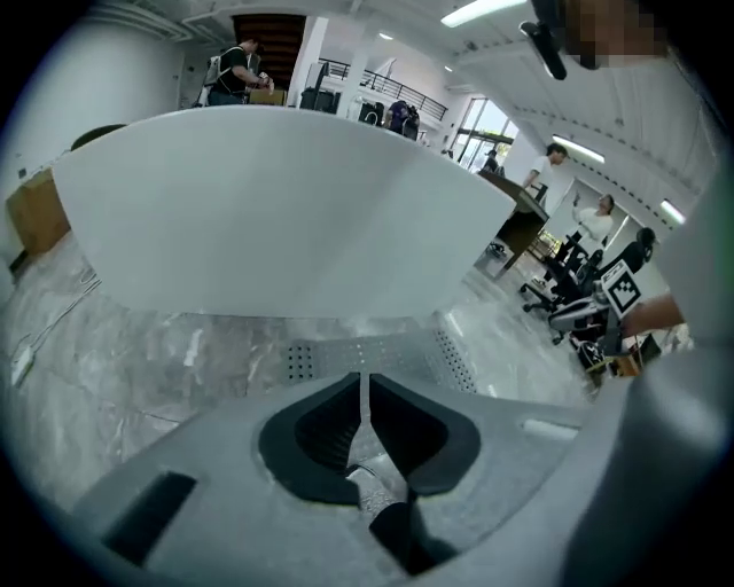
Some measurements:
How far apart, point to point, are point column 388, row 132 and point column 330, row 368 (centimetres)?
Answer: approx. 59.0 cm
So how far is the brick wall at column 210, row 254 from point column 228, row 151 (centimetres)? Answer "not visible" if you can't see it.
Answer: not visible
